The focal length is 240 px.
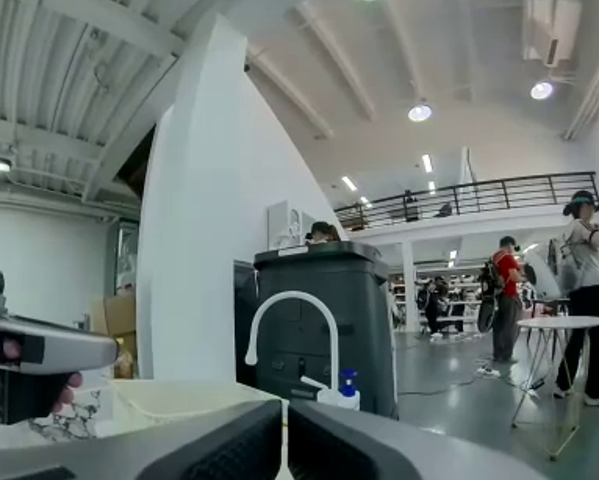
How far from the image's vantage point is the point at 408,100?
16.866ft

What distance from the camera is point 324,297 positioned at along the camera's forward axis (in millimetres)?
855

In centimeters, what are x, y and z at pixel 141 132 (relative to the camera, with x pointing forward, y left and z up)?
(193.3, 144.5, 106.9)

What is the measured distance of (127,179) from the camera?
270.8cm

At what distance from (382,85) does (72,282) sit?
6.934m

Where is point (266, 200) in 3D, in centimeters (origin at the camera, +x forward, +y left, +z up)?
(266.7, 36.5, 44.4)

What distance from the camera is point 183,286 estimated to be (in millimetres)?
696

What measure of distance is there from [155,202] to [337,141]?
18.667 ft

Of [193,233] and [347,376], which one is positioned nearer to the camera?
[347,376]

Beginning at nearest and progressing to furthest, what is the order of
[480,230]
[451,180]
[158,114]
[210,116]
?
[210,116], [158,114], [480,230], [451,180]

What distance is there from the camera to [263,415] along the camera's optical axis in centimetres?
7.8

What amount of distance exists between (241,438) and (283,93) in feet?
20.159

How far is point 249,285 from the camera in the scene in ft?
4.371

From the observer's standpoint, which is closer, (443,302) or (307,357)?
(307,357)

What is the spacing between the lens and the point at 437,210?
5309 mm

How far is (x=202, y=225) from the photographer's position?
80.2 centimetres

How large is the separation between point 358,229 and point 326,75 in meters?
3.705

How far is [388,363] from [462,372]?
2.030m

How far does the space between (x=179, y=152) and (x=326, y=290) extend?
76.2 cm

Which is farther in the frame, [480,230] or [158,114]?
[480,230]

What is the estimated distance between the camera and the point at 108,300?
1.284 meters

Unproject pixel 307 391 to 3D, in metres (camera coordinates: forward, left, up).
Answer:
(0.778, -0.034, -0.573)

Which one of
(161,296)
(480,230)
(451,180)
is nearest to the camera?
(161,296)
